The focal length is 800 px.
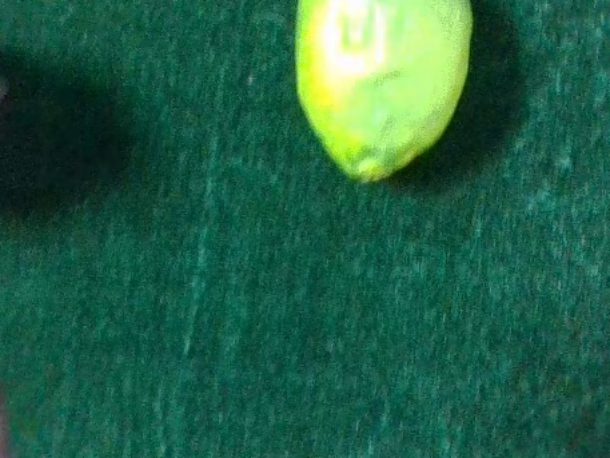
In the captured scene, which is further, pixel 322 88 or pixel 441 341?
pixel 441 341

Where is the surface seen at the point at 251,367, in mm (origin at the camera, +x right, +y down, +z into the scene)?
(-21, 56, 323)

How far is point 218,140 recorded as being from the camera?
1.057 ft

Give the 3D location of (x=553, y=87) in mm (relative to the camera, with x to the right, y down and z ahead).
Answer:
(96, -55, 316)

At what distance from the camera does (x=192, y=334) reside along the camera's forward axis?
32.4 cm

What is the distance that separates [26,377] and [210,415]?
0.077m

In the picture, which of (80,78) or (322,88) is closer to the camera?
(322,88)

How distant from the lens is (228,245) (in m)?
0.323

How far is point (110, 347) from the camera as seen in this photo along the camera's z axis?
0.325 meters

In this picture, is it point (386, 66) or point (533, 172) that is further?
point (533, 172)

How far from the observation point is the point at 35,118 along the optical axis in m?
0.325

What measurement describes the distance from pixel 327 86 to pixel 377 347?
0.365ft

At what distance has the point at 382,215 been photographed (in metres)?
0.320

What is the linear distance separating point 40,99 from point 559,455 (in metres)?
0.249

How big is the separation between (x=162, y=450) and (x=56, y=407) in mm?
46

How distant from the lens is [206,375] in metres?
0.324

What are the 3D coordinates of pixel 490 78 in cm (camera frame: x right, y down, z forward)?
(7.3, -5.9, 31.7)

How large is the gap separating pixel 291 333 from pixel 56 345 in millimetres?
95

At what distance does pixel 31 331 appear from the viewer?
0.326 m

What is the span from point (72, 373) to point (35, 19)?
144 mm

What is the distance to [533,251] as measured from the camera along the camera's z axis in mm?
317
